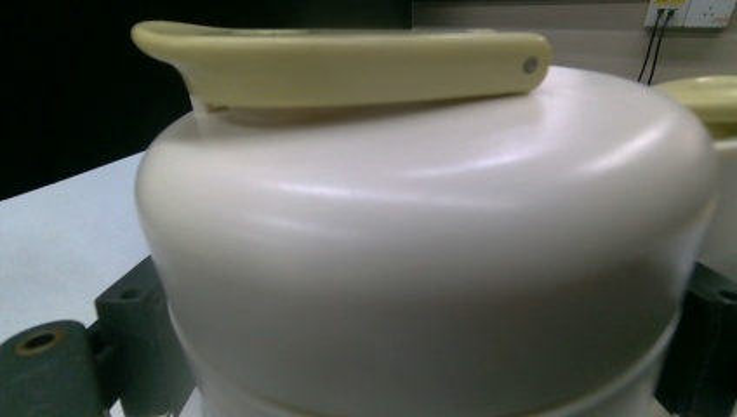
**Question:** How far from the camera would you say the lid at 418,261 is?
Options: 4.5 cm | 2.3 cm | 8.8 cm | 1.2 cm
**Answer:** 4.5 cm

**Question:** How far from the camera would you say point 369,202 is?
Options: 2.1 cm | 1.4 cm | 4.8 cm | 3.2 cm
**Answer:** 4.8 cm

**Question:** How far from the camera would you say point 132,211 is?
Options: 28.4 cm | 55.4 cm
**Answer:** 28.4 cm

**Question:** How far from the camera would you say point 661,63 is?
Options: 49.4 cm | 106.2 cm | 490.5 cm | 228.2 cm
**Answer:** 106.2 cm

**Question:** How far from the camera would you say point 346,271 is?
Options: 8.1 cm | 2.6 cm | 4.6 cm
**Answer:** 4.6 cm

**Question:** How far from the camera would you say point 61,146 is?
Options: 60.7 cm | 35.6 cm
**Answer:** 60.7 cm

